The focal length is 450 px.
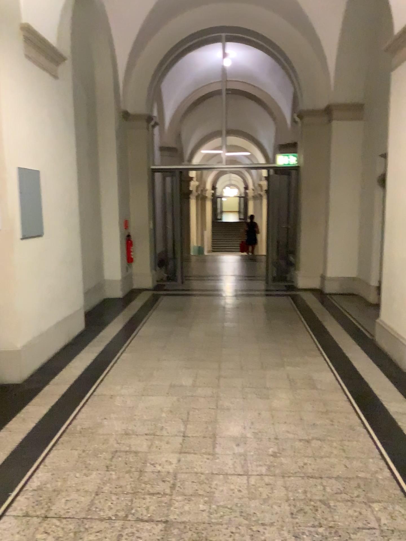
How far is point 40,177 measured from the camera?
13.8 feet

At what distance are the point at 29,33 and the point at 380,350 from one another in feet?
14.5

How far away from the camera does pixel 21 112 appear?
3.80 meters

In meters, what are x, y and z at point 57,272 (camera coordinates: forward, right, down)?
(4.66, -1.51, 0.08)

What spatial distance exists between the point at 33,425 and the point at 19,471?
0.56 m

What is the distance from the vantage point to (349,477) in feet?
8.13

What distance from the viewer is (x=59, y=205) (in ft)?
15.5

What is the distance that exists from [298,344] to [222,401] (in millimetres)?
1603

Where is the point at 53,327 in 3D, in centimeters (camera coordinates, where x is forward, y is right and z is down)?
(453, -151, 64)

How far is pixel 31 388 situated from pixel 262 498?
220 cm

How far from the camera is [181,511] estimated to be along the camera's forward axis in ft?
7.25

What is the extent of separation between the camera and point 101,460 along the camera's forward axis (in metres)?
2.65

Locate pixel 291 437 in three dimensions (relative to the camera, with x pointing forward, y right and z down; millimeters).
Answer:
(2900, 580, 1119)

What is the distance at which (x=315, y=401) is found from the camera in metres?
3.40

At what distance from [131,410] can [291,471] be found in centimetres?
128

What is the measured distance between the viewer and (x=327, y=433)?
294 cm

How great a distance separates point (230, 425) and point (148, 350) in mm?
1705

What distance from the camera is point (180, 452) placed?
2.74m
